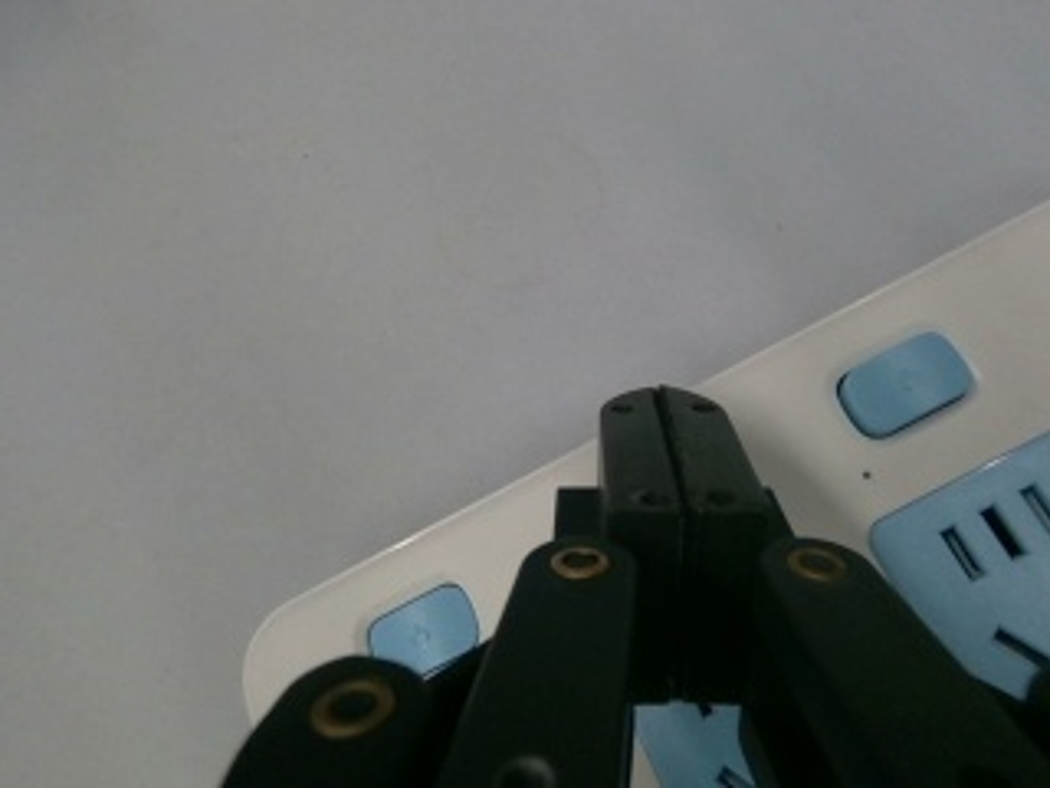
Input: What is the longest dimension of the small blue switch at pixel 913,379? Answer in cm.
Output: 1.9
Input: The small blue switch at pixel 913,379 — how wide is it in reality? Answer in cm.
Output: 1.1
